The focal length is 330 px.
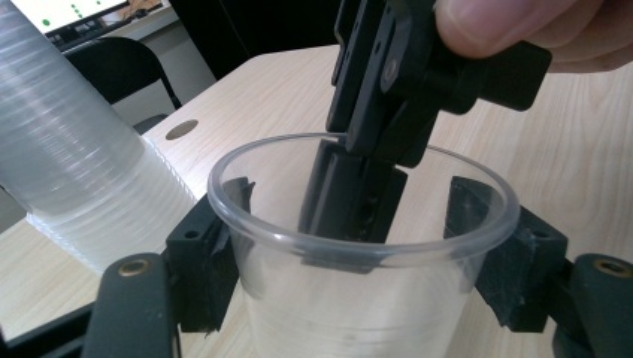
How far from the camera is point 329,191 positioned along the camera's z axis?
95mm

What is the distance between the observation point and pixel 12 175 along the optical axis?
144mm

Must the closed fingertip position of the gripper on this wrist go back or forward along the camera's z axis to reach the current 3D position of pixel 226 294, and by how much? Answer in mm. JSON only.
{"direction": "back", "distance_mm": 34}

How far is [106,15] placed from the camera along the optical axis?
57.64 inches

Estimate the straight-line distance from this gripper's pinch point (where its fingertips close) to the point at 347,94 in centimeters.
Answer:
4.1

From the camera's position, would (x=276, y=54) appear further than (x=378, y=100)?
Yes

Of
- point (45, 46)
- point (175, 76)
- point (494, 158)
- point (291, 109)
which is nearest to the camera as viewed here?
point (45, 46)

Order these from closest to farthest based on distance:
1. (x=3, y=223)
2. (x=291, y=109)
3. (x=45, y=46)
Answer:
(x=45, y=46) → (x=291, y=109) → (x=3, y=223)

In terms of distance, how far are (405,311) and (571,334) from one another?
34 millimetres

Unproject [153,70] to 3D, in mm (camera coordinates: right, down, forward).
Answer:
(-512, -340, 1007)

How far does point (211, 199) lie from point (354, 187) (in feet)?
0.134

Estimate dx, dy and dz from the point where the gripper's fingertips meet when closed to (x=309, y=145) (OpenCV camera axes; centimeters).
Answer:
(-1.2, -2.0, 0.2)

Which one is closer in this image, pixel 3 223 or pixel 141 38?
pixel 3 223

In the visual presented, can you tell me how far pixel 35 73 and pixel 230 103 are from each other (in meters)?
0.339

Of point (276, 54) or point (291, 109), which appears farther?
point (276, 54)

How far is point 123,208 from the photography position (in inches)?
6.49

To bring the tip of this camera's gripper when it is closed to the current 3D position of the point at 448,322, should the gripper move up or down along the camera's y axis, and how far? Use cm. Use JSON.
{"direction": "down", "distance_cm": 2.5}

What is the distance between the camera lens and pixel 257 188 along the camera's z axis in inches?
4.13

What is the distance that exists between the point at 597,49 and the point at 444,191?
0.063 meters

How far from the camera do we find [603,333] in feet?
0.167

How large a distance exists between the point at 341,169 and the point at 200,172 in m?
0.281

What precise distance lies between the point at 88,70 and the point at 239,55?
0.681 m

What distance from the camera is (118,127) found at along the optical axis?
0.168 m

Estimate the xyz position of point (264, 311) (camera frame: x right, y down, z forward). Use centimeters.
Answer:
(-1.2, 3.0, 7.3)

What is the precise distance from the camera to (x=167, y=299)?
0.057 m

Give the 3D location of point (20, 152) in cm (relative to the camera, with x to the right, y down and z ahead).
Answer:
(-12.9, -1.1, 14.0)

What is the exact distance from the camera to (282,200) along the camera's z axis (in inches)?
4.59
